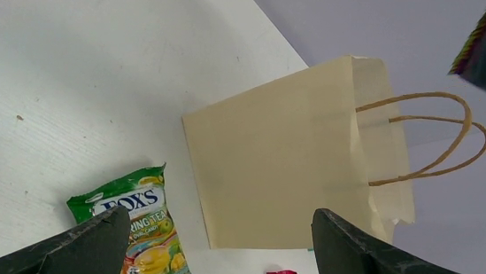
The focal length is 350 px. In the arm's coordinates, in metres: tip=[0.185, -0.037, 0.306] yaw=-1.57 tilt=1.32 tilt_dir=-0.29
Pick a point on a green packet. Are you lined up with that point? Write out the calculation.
Green packet: at (154, 267)
Spot straight below the gripper: (6, 251)
Error right in the picture ≈ 0.147 m
Error up in the picture ≈ -0.010 m
Picture right, in the arm's axes = (cos(yaw), sin(yaw)) = (cos(-1.57), sin(-1.57)) = (0.001, -1.000)
Picture up, in the arm's axes = (-sin(yaw), cos(yaw)) = (1.000, 0.001)
Move = error right × picture right + error up × picture up = 0.147 × (0.001, -1.000) + (-0.010) × (1.000, 0.001) = (-0.010, -0.147) m
New position = tip + move = (0.185, -0.037) + (-0.010, -0.147) = (0.175, -0.184) m
Length of the move = √((-0.010)² + (-0.147)²) = 0.147 m
Lined up (within 0.02 m)? 0.147 ≥ 0.02, so no
